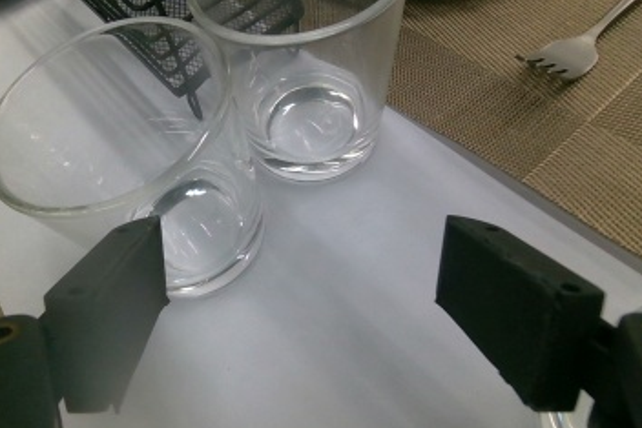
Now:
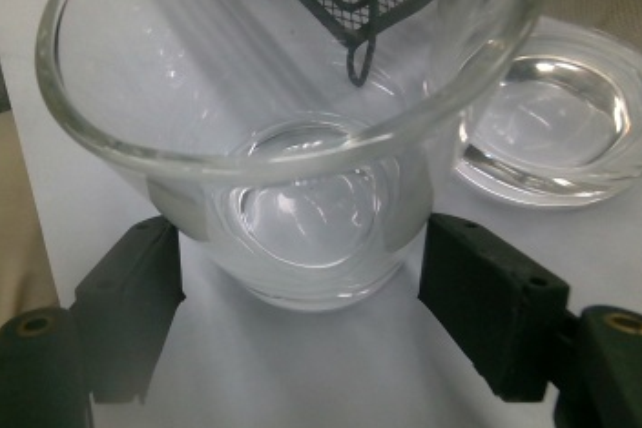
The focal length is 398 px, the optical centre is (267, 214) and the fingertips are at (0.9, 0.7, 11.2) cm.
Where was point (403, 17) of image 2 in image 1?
[207, 77]
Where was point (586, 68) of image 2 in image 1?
[333, 88]
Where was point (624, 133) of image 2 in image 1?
[357, 125]
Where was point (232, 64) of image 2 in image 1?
[114, 115]
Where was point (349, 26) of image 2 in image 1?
[174, 83]
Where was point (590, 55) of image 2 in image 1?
[331, 80]
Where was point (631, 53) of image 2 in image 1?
[350, 74]
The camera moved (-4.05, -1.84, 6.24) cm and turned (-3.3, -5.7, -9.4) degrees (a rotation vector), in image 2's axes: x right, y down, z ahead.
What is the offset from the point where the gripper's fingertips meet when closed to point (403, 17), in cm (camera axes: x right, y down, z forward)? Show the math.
In image 1: (207, 77)
Lens distortion: small
Without the rotation = (207, 77) rotated by (3.3, 5.7, 9.4) degrees = (271, 47)
Shift in x = 271 - 403 = -132 px
Pixels from centre = 271 - 267 = 4 px
Depth = (focal length * move right - pixels from centre * move ahead) / shift = (398 * (-4.05) - 4 * 6.24) / (-132) = (-1611.9 - 24.96) / (-132) = -1636.86 / (-132) = 12.4 cm
Right of the camera = (x - centre x) * depth / focal length = (403 - 267) * 12.4 / 398 = 4.2 cm
Down from the camera = (y - centre y) * depth / focal length = (17 - 214) * 12.4 / 398 = -6.1 cm
Offset = (right, down, depth) - fingertips = (4.2, -6.1, 12.4) - (0.9, 0.7, 11.2) = (3.3, -6.8, 1.2) cm
If I closed now, would that point be between the fingertips? no
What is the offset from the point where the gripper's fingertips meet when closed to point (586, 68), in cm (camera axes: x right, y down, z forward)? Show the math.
In image 1: (333, 88)
Lens distortion: small
Without the rotation = (333, 88) rotated by (3.3, 5.7, 9.4) degrees = (399, 75)
Shift in x = 399 - 586 = -187 px
Pixels from centre = 399 - 267 = 132 px
Depth = (focal length * move right - pixels from centre * move ahead) / shift = (398 * (-4.05) - 132 * 6.24) / (-187) = (-1611.9 - 823.68) / (-187) = -2435.58 / (-187) = 13.0 cm
Right of the camera ≈ 10.6 cm
Down from the camera ≈ -4.8 cm
Offset = (right, down, depth) - fingertips = (10.6, -4.8, 13.0) - (0.9, 0.7, 11.2) = (9.7, -5.5, 1.8) cm
If I closed now, would that point be between the fingertips? no
